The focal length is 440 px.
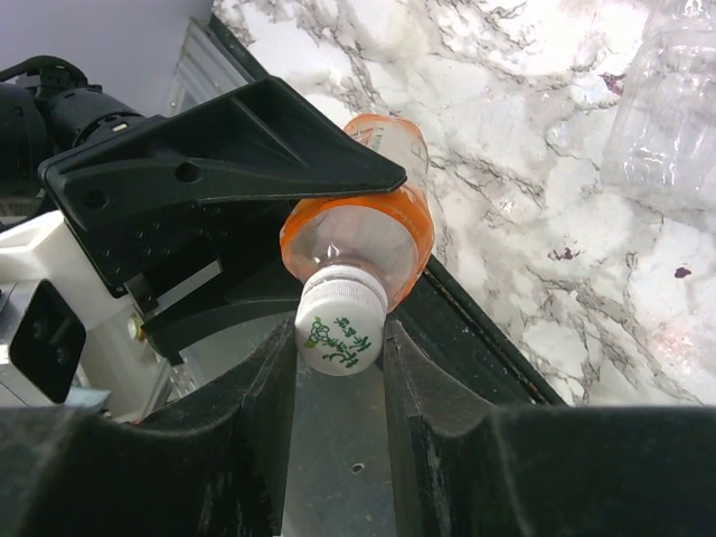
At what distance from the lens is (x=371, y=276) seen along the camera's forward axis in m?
0.155

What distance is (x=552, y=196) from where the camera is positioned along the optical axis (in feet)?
1.201

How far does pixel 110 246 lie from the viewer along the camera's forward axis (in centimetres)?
17.9

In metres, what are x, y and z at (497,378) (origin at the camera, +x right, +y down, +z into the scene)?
(0.131, 0.104, 0.423)

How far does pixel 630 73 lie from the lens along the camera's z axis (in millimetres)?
318

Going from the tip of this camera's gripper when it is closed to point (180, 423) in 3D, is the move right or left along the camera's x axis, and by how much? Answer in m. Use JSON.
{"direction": "left", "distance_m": 0.021}

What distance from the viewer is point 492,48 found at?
38.0 centimetres

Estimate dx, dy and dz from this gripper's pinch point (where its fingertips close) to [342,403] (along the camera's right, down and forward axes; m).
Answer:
(-0.018, 0.150, 0.414)

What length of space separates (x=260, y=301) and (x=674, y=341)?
30.6cm

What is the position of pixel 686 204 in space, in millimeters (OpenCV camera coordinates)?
(231, -48, 308)

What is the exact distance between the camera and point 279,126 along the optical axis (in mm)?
188

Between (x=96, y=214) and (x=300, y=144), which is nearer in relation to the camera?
(x=96, y=214)

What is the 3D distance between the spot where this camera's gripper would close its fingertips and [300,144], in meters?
0.081

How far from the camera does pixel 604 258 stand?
347 mm

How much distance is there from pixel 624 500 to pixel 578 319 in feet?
1.233

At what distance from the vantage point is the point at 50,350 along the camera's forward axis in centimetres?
17.9

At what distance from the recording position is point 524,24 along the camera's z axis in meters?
0.361

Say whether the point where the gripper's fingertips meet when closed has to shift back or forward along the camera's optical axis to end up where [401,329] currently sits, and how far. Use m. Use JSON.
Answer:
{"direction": "back", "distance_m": 0.023}

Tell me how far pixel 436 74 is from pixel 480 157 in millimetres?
93

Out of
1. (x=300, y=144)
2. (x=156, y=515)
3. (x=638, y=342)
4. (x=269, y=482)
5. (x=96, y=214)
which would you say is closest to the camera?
(x=156, y=515)

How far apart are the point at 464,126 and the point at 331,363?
0.329 meters

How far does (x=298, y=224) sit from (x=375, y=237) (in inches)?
1.25

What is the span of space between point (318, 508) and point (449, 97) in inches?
22.42

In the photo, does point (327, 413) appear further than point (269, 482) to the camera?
Yes

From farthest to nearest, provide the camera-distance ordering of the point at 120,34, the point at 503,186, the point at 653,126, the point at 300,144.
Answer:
the point at 120,34
the point at 503,186
the point at 653,126
the point at 300,144

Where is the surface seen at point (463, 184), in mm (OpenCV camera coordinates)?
(97, -83, 416)

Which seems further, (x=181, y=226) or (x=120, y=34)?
(x=120, y=34)
